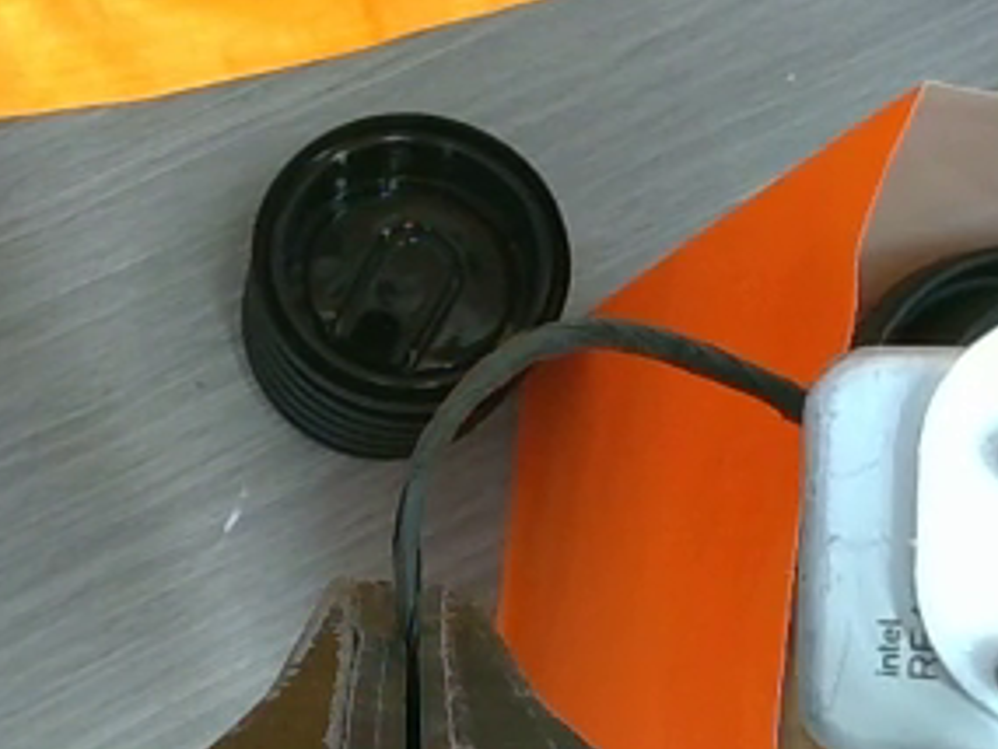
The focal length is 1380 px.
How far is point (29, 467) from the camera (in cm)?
44.2
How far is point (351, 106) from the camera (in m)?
0.471
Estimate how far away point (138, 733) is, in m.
0.438
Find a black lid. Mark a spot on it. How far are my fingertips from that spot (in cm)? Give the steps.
Where the fingertips would meet: at (406, 613), depth ≈ 14.9 cm
Black lid: at (407, 246), depth ≈ 40.4 cm
Forward = object depth − fingertip depth = 40.4 − 14.9 = 25.5 cm
Right of the fingertips ≈ -0.5 cm
Down from the fingertips ≈ -7.6 cm
Straight-line distance = √(forward² + right² + down²) = √(25.5² + (-0.5)² + (-7.6)²) = 26.6 cm
